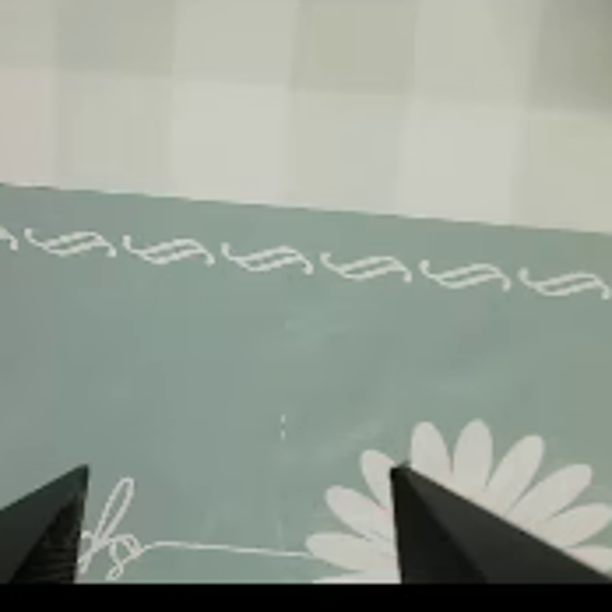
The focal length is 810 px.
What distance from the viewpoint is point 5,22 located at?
0.267 m

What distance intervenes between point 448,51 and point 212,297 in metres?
0.116

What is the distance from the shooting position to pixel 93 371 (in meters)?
0.294

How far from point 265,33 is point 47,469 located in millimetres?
179

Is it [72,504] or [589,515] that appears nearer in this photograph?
[72,504]

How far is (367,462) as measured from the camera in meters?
0.308

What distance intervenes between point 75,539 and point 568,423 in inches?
7.86

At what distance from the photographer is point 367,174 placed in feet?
0.935

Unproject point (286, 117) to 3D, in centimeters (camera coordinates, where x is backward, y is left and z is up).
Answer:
(-27.9, 0.7, 6.4)

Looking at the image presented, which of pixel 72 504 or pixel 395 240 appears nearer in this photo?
pixel 72 504

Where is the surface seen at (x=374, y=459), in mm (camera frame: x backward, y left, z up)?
(-308, -26, -58)

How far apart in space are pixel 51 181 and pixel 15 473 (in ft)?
0.371

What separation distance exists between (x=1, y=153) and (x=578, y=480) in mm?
244

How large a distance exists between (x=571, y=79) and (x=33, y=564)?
0.230 m

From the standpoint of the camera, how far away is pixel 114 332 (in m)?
0.291

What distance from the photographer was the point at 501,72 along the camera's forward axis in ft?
0.918

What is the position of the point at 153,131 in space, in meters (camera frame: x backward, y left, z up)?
(-0.277, 0.053, 0.060)

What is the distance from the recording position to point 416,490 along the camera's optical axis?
7.05 inches

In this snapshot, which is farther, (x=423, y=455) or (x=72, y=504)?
(x=423, y=455)

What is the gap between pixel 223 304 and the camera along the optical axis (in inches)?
11.50

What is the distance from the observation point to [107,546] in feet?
1.015
